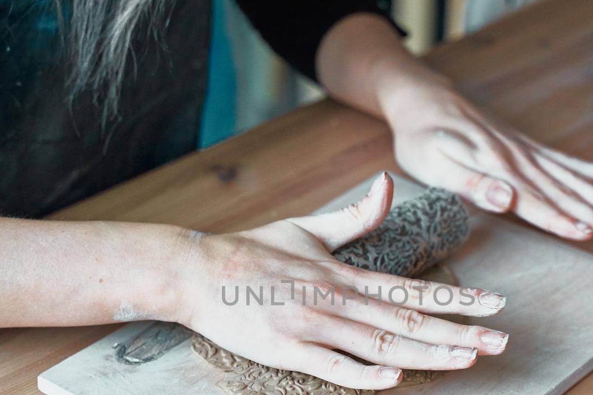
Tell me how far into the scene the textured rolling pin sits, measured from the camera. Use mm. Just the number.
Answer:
784
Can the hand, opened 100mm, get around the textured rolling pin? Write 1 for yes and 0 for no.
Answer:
1
